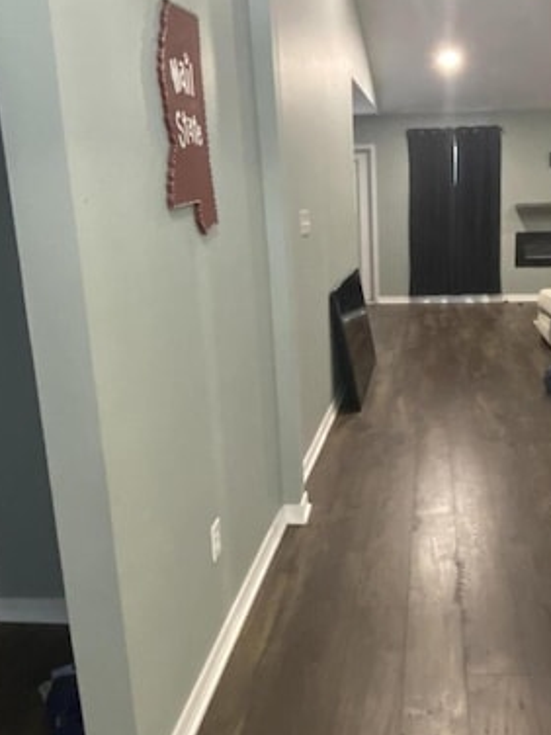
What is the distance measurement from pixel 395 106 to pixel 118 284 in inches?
276

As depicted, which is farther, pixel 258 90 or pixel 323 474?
pixel 323 474

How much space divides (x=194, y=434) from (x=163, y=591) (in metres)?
0.42

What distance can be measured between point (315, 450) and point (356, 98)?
4261mm

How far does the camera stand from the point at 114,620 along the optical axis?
1.54 m

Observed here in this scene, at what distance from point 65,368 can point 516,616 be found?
1.63 m

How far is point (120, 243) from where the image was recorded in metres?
1.49

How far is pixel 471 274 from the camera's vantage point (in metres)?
7.99

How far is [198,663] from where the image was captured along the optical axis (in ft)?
6.41

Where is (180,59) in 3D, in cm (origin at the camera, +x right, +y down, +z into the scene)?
(-23, -80, 177)

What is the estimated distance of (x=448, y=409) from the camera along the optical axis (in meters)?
4.17

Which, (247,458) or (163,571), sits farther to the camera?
(247,458)

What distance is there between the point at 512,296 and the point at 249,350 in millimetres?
6378

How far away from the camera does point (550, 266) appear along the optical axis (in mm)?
7771

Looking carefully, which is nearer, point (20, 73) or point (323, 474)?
point (20, 73)

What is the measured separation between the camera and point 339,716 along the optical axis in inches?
73.3

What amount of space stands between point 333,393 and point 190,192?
2506 mm

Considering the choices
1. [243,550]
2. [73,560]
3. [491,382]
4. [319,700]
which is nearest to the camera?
[73,560]

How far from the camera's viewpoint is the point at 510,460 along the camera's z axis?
3.33 m

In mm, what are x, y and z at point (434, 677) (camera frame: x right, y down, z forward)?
(477, 897, 1943)

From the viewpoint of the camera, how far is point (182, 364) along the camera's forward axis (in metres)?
1.85

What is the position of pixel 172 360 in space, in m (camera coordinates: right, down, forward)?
(-0.24, -0.02, 1.78)

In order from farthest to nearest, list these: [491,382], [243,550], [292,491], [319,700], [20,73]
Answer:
[491,382] > [292,491] > [243,550] > [319,700] > [20,73]
